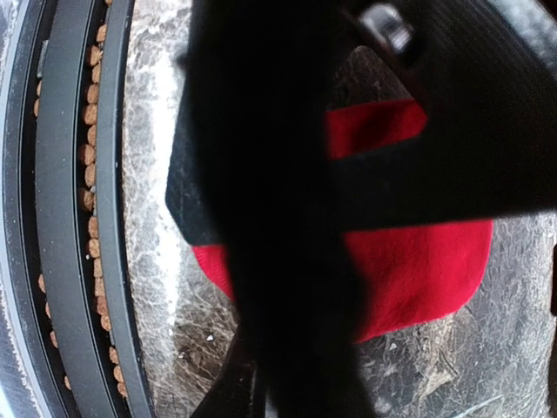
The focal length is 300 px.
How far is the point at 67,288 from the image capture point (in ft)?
0.309

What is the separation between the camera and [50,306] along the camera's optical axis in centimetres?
9.4

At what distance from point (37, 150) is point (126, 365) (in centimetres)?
9.1

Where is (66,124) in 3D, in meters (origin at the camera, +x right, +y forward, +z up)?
(-0.077, 0.092, 0.032)

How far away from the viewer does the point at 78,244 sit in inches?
3.74

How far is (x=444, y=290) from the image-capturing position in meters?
0.097

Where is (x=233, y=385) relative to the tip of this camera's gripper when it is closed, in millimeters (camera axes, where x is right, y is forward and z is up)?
(-7, -34, -1)

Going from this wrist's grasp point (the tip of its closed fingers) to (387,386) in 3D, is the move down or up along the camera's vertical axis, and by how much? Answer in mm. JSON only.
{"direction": "down", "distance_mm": 45}

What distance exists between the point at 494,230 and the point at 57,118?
0.612 ft

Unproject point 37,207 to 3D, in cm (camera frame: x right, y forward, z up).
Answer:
(-9.0, 9.2, 0.1)

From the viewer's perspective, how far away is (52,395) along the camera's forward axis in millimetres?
95

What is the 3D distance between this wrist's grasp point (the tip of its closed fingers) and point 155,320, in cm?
4.7

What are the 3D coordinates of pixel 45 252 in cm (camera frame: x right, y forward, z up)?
(-8.7, 9.3, -1.6)

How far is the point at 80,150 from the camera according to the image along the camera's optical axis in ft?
0.314

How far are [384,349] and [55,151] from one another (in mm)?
149

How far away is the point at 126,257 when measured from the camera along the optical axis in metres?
0.096

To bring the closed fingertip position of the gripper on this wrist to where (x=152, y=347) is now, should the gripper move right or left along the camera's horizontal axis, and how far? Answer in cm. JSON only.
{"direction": "left", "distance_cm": 4.5}

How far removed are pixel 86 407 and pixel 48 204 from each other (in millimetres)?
91

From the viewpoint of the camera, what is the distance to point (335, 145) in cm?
8.9

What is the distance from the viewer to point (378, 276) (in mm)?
97

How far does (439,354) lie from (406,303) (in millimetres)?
41
